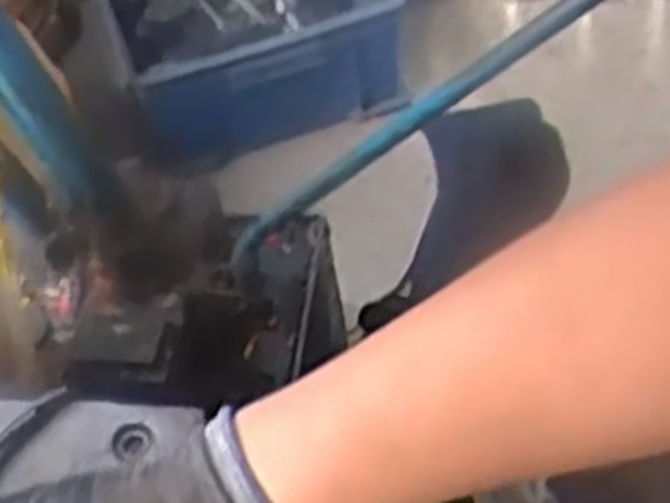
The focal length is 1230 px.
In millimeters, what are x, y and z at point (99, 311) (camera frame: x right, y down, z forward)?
(-143, 36, 766)

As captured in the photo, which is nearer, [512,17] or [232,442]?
[232,442]

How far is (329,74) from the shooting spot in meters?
1.229

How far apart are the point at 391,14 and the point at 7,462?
0.733 m

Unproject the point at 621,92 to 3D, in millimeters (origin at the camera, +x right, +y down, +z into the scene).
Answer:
(307, -169, 1290)

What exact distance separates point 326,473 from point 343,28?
0.823m

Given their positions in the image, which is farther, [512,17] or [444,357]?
[512,17]

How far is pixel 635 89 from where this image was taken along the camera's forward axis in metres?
1.291

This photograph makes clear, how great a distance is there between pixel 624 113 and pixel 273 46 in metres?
0.378

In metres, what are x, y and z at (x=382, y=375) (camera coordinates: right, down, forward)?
(0.018, 0.046, 0.462)

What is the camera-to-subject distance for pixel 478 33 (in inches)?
53.43

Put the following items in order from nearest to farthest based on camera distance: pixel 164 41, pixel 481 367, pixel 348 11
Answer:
pixel 481 367 → pixel 348 11 → pixel 164 41

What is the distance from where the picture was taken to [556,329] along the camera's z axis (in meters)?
0.447

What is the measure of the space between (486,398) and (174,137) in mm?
832

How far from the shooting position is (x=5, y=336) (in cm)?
66.1

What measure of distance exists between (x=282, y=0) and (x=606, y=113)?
36.2cm

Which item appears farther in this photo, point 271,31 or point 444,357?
point 271,31

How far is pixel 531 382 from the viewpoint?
45.0 centimetres

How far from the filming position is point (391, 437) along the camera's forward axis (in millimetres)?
452

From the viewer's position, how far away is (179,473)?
47.1 cm

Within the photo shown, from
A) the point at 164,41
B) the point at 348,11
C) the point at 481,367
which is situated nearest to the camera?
the point at 481,367

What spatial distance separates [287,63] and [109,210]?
1.818ft

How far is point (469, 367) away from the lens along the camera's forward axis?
45.2cm
